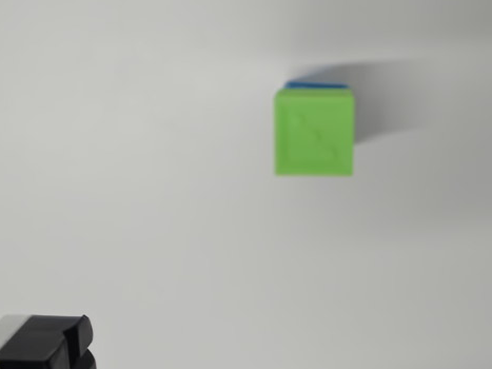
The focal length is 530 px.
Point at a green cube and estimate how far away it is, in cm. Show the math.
Position in the image: (313, 117)
Edges: (275, 131), (353, 131)
Apparent span = 353 - 275 = 78 px
Physical span ≈ 5.2 cm
Distance from the camera = focal length · physical span / apparent span = 530 · 5.2 / 78 = 35.3 cm
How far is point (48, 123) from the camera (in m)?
0.46
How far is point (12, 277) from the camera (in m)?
0.51
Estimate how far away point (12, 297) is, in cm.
51.2
